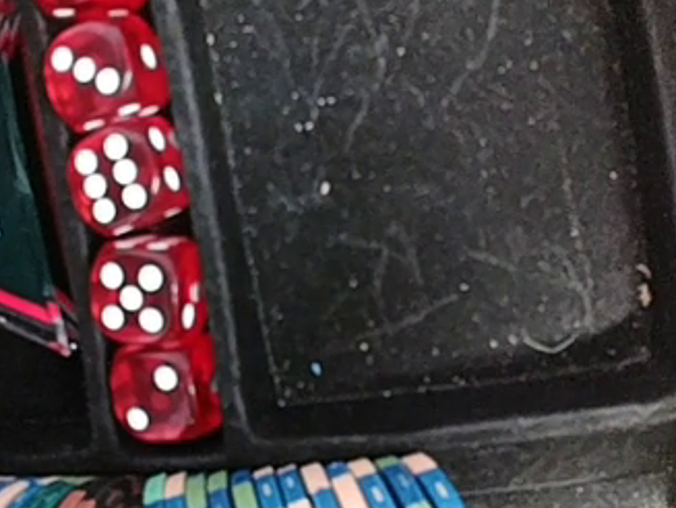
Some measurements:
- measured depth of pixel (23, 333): 0.119 m
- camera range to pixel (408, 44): 0.109 m
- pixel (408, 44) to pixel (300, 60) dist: 0.018 m
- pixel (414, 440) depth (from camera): 0.103 m
